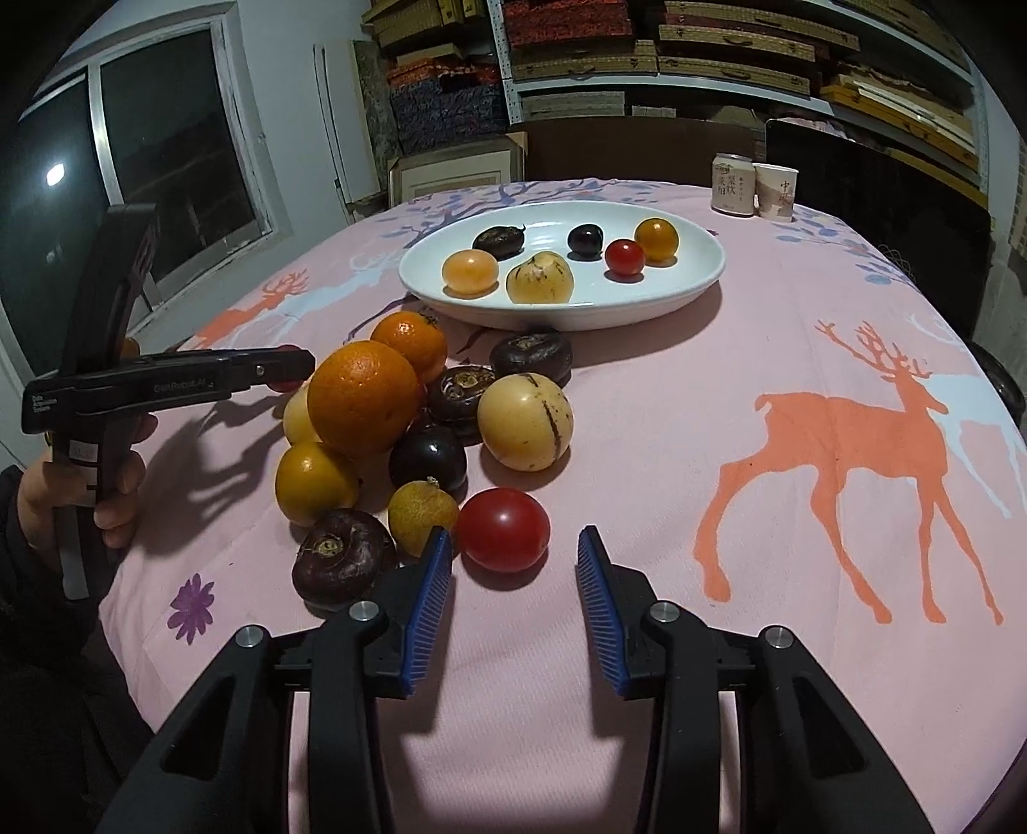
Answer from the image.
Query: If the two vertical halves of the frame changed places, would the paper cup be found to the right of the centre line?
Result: No.
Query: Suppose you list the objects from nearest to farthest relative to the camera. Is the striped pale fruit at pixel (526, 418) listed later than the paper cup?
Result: No.
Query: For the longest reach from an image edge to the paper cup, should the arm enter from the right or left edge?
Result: Left.
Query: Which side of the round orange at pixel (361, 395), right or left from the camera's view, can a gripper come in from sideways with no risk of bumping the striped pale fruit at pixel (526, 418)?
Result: Left.
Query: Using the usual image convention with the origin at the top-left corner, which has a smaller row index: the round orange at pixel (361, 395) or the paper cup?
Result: The paper cup.
